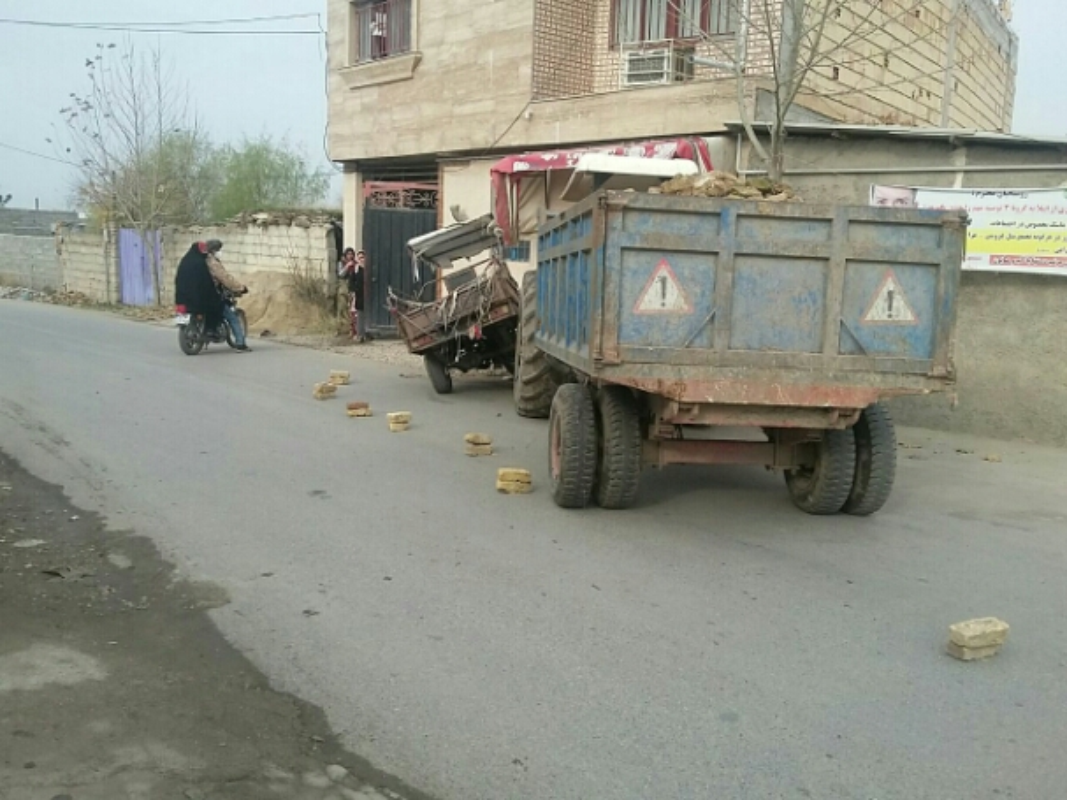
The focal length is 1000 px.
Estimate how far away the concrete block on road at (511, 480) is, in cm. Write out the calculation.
Opposite edges: (496, 480), (532, 480)
True size ≈ 26.6 cm
Apparent size = 532 - 496 = 36 px
Depth = focal length × true size / apparent size = 1000 × 26.6 / 36 = 738.9 cm
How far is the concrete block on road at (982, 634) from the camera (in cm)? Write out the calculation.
Opposite edges: (948, 637), (1009, 628)
True size ≈ 27.6 cm
Apparent size = √((1009 - 948)² + (637 - 628)²) = 62 px
Depth = focal length × true size / apparent size = 1000 × 27.6 / 62 = 445.2 cm
